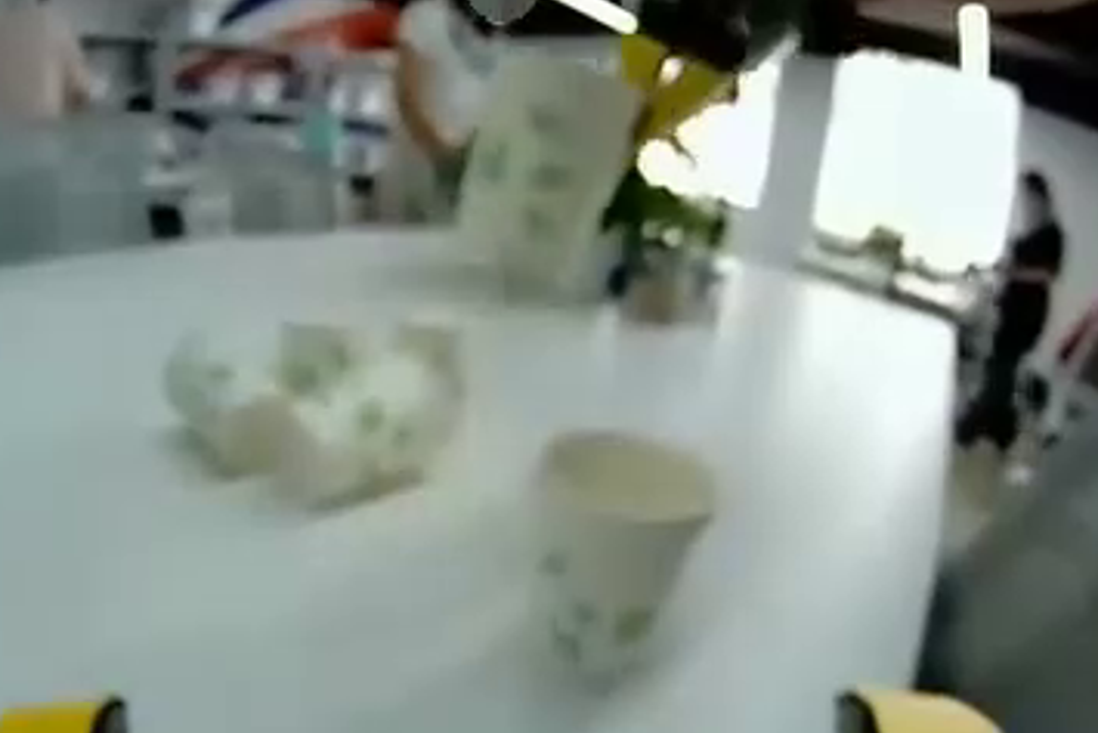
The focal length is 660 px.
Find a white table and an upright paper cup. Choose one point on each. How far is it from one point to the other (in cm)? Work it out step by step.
White table: at (29, 558), depth ≈ 27.6 cm
Upright paper cup: at (620, 555), depth ≈ 22.5 cm
Gap in the image plane ≈ 27.4 cm
Depth gap = 27.6 − 22.5 = 5.1 cm
Distance = √(gap in the image plane² + depth gap²) = √(27.4² + 5.1²) = 27.9 cm
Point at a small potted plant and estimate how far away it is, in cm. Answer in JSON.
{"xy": [663, 252], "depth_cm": 86.6}
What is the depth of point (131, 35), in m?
3.887
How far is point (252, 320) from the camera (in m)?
0.690
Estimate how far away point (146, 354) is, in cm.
55.6
